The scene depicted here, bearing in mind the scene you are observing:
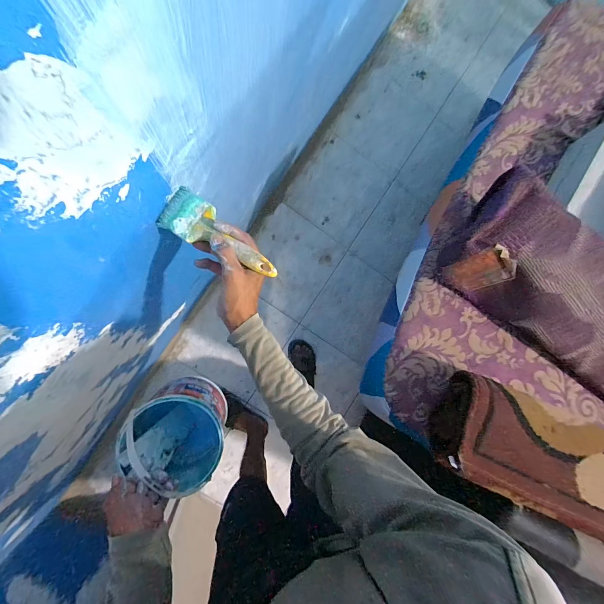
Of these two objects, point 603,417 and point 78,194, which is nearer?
point 78,194

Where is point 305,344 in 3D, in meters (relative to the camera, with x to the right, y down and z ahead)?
(0.014, 0.190, 1.373)

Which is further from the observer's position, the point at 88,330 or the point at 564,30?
the point at 564,30

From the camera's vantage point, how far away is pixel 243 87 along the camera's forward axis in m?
0.428

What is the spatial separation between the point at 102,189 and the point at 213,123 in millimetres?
198

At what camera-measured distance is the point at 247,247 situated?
40.5 centimetres

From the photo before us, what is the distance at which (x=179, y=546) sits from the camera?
1.052 meters

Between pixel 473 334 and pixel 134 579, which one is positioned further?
pixel 473 334

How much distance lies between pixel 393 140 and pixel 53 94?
5.094ft

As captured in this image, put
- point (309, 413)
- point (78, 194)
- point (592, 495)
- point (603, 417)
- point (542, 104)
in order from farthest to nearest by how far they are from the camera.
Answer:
point (542, 104) > point (603, 417) > point (592, 495) > point (309, 413) > point (78, 194)

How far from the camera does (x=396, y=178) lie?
4.731 feet

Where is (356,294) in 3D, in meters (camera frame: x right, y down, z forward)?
(0.241, -0.031, 1.349)

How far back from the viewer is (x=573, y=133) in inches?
30.54

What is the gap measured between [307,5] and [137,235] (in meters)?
0.417

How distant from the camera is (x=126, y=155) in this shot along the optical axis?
286mm

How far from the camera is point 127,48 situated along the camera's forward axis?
0.217 meters

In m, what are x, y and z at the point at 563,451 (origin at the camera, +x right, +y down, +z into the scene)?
(0.473, 0.271, 0.549)

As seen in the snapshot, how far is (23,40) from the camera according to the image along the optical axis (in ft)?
0.514

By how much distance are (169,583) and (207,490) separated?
103.8 centimetres

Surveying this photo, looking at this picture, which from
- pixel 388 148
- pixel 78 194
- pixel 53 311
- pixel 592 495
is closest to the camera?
pixel 78 194

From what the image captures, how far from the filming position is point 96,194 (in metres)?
0.280

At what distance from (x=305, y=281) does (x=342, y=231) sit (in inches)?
11.30

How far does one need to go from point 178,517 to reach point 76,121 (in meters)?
1.290
